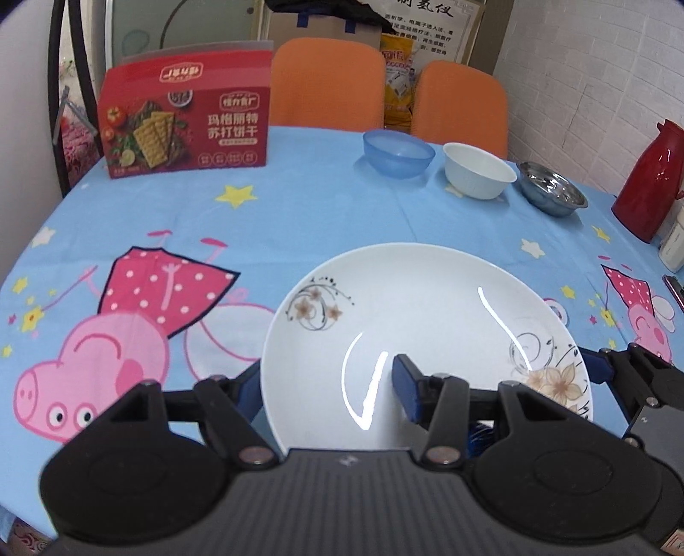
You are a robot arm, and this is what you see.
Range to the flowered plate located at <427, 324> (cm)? 18 centimeters
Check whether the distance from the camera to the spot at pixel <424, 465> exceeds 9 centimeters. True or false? False
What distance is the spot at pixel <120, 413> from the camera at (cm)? 7 centimeters
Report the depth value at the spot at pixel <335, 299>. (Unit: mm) 174 millimeters
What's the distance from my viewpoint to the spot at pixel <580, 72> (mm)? 670 millimeters
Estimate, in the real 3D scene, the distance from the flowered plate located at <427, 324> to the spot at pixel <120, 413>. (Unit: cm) 16 centimeters
